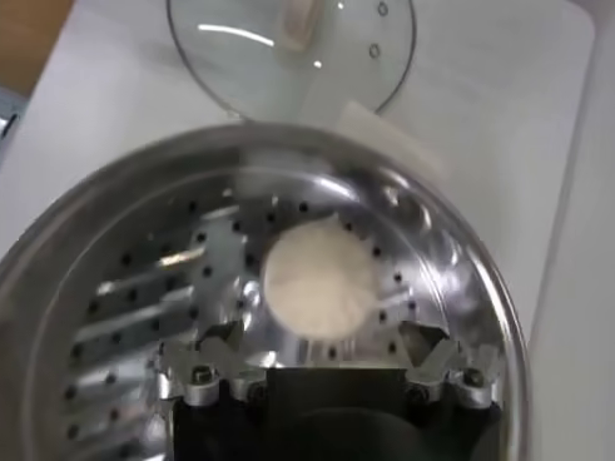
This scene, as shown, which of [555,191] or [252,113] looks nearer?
[252,113]

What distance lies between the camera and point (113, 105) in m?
0.430

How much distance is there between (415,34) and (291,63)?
16.6cm

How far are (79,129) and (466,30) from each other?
0.480 meters

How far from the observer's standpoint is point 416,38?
51.2 centimetres

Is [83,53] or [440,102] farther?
[440,102]

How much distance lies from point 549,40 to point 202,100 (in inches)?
18.48

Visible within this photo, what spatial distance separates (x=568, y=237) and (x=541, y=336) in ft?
0.400

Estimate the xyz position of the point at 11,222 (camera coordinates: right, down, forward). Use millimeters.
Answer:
(-293, -8, 401)

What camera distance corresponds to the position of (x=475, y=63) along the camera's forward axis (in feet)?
1.726

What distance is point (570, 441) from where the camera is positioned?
0.438 meters

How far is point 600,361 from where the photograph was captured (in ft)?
1.403

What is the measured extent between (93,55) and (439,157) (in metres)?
0.406

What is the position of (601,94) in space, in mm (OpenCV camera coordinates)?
(371, -171, 516)

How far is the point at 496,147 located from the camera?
51.9 centimetres

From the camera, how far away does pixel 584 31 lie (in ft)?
1.859

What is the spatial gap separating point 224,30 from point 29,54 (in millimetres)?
886

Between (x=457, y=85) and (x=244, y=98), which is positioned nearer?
(x=244, y=98)

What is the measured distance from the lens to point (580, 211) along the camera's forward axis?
1.592 feet

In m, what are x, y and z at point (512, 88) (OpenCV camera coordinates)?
(0.267, -0.185, 0.533)

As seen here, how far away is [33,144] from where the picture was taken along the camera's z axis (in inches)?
16.20
